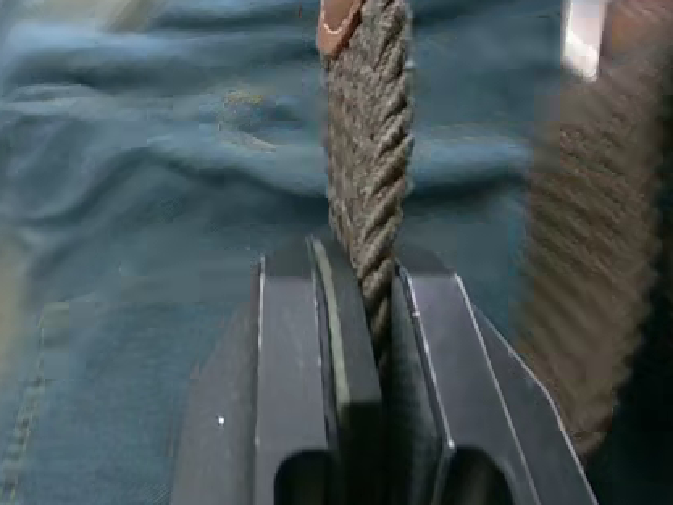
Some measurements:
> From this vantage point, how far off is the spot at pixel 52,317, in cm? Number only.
24.4
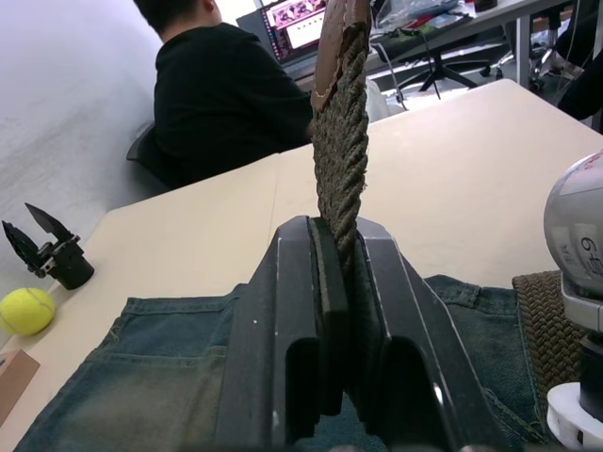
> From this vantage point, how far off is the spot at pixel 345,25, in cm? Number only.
7.6
